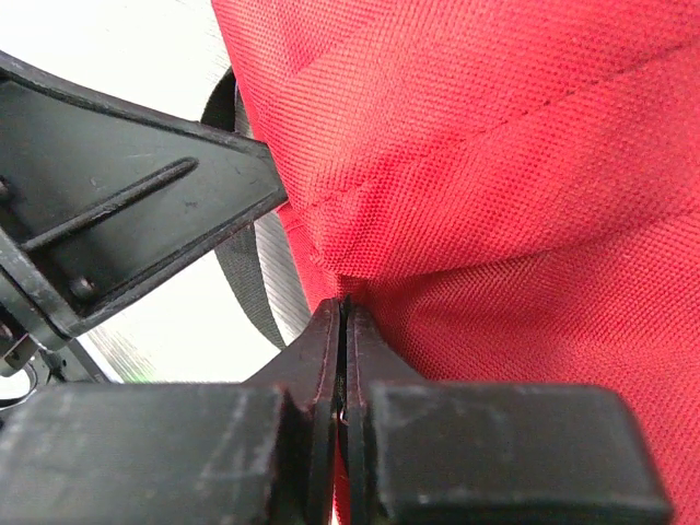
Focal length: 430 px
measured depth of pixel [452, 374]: 12.7 cm
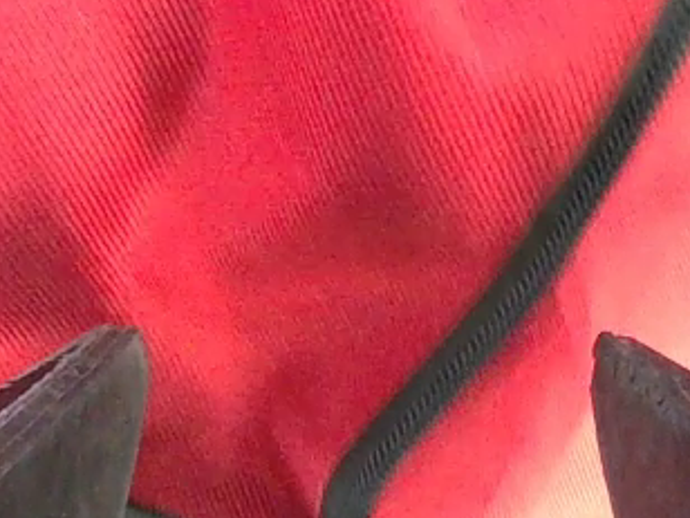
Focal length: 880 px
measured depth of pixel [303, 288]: 14.7 cm
